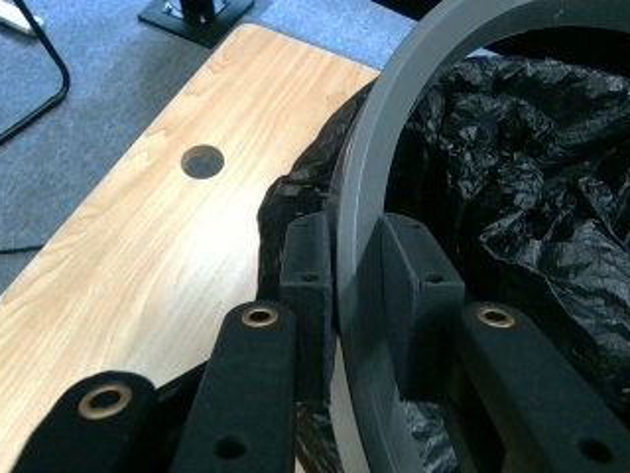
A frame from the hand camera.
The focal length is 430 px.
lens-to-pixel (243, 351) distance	65 mm
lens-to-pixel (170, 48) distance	1447 mm
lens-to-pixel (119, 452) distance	50 mm
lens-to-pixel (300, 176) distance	171 mm
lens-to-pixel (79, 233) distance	450 mm
